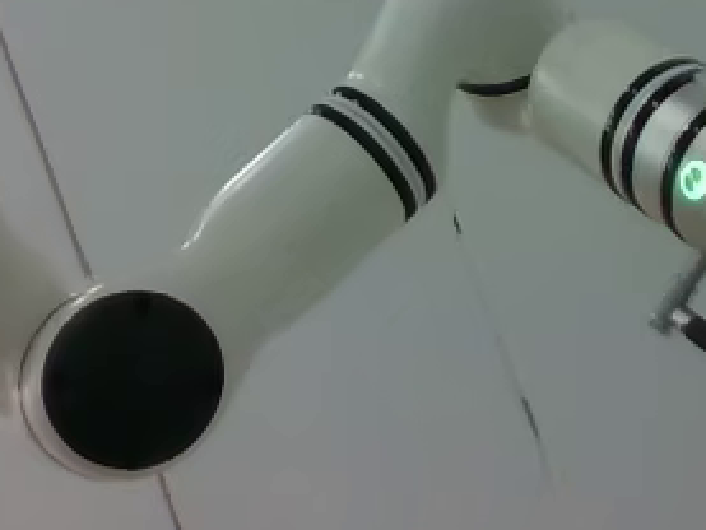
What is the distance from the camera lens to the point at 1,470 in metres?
1.51

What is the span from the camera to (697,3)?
1453 mm

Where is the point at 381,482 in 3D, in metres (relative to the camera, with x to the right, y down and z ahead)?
(0.027, 0.204, 1.476)

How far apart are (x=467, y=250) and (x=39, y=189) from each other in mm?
414

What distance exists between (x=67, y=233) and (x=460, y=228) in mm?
375

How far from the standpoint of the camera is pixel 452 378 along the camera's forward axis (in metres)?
1.47

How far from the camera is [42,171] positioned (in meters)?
1.52

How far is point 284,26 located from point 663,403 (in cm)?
51.2

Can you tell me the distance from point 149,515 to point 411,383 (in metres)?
0.27

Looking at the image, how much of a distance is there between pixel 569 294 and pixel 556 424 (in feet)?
0.40

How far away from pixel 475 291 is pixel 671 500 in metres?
0.27

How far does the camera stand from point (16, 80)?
1.52 metres

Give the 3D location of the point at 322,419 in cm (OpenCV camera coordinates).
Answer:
(-2.8, 14.5, 148.3)

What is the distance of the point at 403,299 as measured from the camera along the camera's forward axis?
1.48m

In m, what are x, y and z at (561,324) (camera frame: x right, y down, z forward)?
(0.197, 0.058, 1.457)

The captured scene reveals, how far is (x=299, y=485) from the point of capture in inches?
58.49

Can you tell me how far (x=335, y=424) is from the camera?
1.48 m

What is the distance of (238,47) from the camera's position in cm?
149.5
